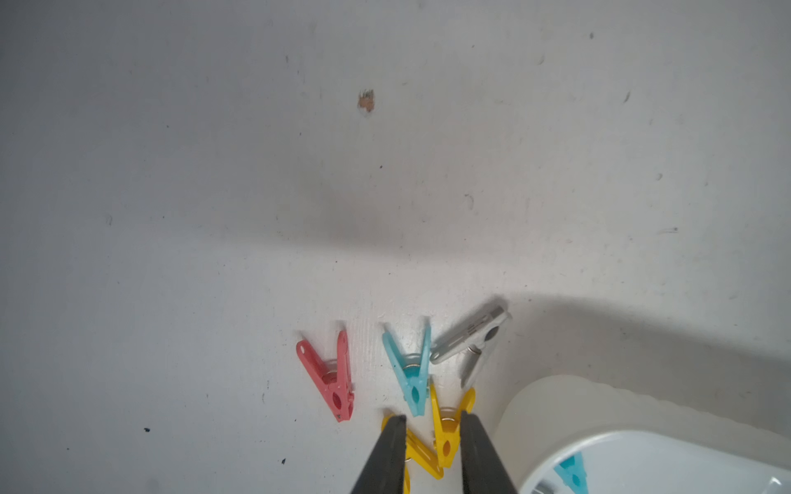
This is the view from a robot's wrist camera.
Q: Seen from the camera, which direction should I sweep my arm to get from the red clothespin at pixel x=328, y=376 over to the grey clothespin at pixel x=466, y=337: left or right?
A: right
Q: If the arm is centered on the grey clothespin at pixel x=466, y=337 and needs to be centered on the red clothespin at pixel x=328, y=376, does it move right or left in the camera view?
A: left
